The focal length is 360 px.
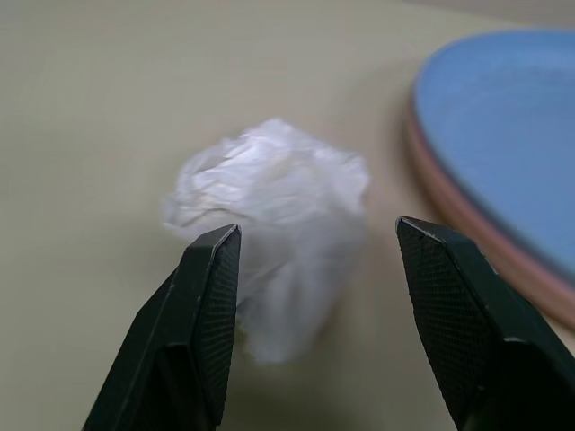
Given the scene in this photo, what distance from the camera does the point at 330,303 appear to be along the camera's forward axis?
10.9cm

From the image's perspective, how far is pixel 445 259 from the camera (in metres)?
0.072

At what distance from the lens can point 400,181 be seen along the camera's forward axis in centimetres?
15.1

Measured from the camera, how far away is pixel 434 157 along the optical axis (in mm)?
133

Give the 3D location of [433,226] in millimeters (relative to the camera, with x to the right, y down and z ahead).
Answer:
(39, 3, 90)

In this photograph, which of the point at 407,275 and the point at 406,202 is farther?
the point at 406,202

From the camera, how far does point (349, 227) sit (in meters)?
0.129

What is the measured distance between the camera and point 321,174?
14.7 cm

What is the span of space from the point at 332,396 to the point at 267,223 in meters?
0.060

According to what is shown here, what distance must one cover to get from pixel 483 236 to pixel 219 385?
3.70 inches

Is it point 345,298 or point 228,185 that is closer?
point 345,298

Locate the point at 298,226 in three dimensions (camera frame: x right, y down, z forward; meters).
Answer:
(0.006, 0.004, 0.127)

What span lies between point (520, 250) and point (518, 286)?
16mm

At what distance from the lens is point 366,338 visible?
3.95 inches

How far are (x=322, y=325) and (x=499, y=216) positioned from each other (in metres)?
0.067

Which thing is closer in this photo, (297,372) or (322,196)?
(297,372)

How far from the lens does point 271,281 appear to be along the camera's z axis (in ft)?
0.368

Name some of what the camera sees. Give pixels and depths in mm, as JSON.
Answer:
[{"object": "crumpled white wad", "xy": [273, 202], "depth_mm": 134}]
